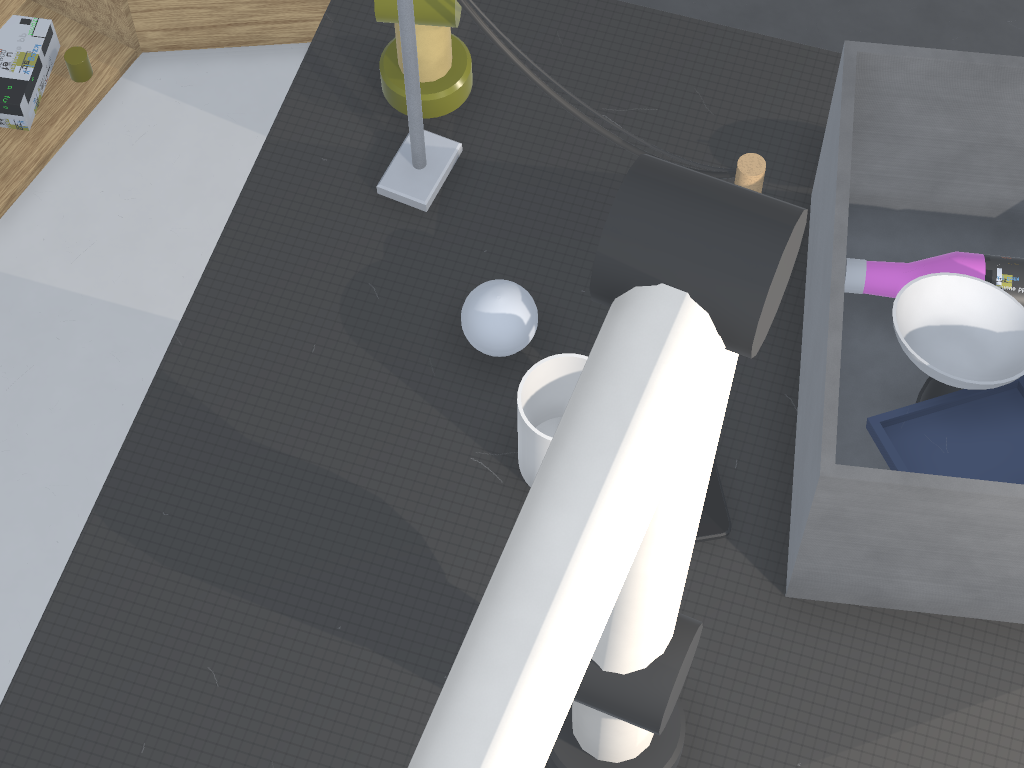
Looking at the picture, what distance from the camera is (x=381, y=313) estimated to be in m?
1.717

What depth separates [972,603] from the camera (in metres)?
1.544

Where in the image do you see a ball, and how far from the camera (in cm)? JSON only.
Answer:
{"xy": [499, 318], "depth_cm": 164.0}

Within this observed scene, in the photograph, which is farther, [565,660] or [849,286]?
[849,286]

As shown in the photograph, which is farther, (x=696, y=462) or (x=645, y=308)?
(x=696, y=462)

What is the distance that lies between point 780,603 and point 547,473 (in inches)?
24.35

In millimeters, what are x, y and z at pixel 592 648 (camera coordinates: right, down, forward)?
(42, 137, 1003)

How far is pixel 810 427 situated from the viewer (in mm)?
1512

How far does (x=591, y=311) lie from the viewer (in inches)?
67.52

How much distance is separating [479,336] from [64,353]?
1.210 m

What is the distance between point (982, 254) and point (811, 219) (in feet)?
0.511

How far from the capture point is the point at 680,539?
120.6cm

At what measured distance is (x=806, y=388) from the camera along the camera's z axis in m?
1.593

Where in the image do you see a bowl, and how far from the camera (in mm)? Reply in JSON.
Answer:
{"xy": [961, 330], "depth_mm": 1637}

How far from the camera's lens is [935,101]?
1.618 meters

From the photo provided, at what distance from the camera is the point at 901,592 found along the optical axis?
154.3 centimetres

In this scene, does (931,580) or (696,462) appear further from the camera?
(931,580)

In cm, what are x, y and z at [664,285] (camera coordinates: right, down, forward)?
(7.9, -5.1, 100.5)

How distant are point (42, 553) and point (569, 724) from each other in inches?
49.30
